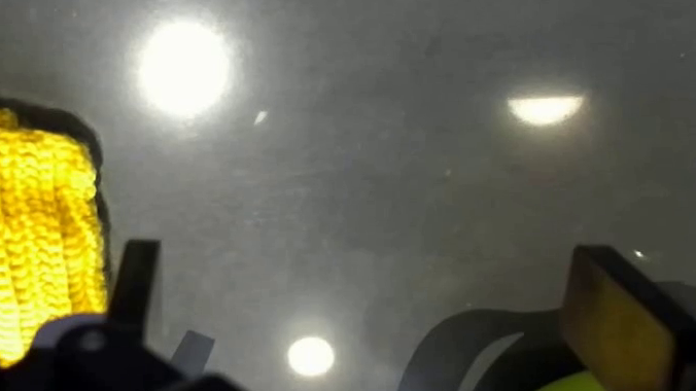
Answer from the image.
estimated 3D distance, pixel (x=403, y=169) to pixel (x=329, y=213) = 44 millimetres
camera depth of pixel (x=442, y=287) = 420 millimetres
sensor-to-pixel (x=329, y=213) distance = 396 millimetres
Distance (pixel (x=225, y=204), pixel (x=264, y=248)) = 33 millimetres
